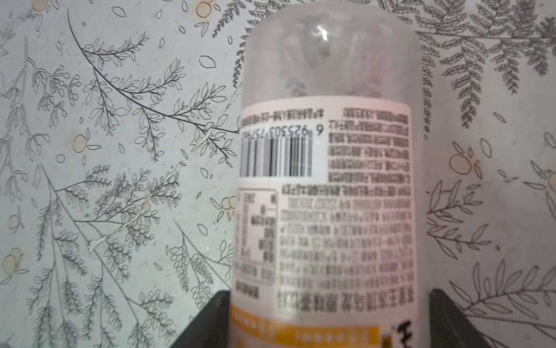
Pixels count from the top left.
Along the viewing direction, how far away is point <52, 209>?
188mm
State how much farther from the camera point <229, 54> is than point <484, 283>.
46mm
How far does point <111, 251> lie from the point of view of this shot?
171mm
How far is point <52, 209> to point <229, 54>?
121mm
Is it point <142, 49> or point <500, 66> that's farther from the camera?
point <142, 49>
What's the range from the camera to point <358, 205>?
72mm
